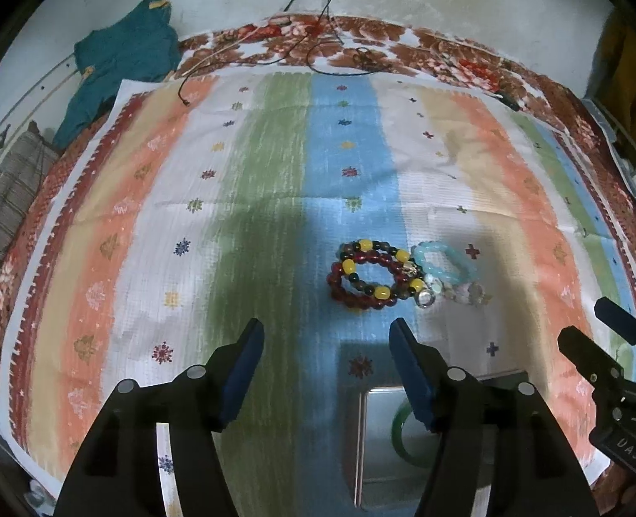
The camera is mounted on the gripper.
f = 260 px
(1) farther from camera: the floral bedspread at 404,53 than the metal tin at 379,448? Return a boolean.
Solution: true
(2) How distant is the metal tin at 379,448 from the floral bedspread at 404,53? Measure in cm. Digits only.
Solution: 85.0
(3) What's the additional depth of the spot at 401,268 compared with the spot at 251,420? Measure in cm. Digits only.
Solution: 7.1
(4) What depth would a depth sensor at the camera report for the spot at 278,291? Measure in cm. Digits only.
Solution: 23.9
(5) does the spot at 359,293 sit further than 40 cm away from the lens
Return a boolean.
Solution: false
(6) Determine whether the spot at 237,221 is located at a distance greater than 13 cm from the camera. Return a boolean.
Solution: true
